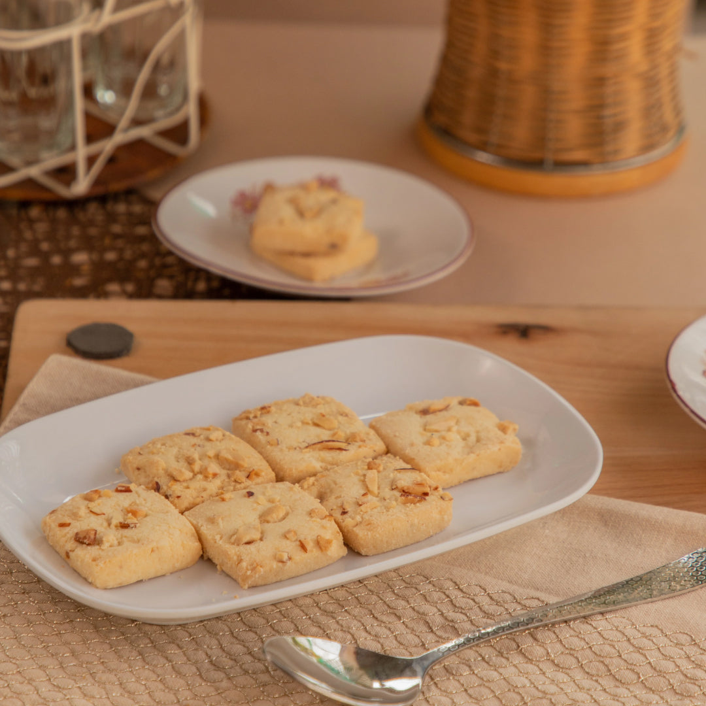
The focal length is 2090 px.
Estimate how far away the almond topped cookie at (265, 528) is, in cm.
84.9
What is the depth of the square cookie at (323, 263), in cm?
113.3
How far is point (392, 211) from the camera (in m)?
1.189
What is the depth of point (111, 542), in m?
0.844
